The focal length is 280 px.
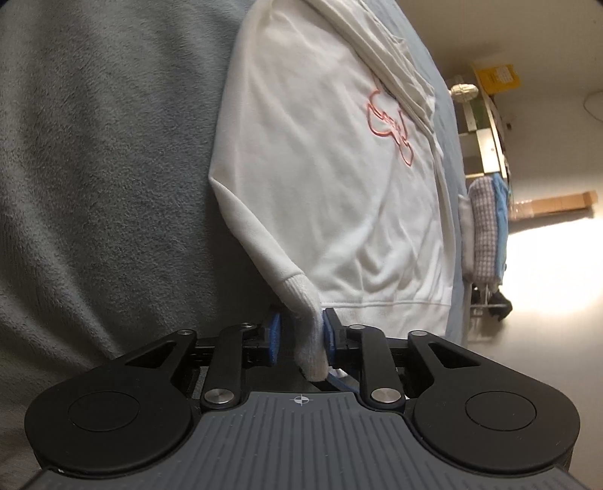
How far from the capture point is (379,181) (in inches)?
11.69

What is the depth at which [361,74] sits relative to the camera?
30.5 cm

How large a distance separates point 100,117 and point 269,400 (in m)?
0.143

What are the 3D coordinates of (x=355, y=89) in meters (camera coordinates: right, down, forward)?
(0.062, -0.184, 0.288)

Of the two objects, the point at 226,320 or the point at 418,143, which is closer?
the point at 226,320

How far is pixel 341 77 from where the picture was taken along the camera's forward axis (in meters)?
0.259

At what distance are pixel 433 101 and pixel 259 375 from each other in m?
0.636

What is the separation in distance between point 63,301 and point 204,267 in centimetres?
8.1

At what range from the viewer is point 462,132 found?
1.368 meters

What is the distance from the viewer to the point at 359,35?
11.26 inches

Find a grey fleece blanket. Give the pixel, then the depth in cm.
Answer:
[94,169], 10.4 cm

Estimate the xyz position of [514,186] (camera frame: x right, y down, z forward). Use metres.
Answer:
(1.391, -0.404, 1.441)

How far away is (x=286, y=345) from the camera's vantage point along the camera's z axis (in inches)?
7.55

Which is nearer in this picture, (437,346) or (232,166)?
(437,346)

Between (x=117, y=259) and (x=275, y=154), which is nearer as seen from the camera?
(x=117, y=259)

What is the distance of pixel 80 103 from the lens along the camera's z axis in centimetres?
9.4

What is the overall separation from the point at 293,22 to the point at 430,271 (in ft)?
1.295

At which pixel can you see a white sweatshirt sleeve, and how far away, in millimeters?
(307, 331), 141 millimeters

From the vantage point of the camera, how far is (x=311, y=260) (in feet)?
0.703
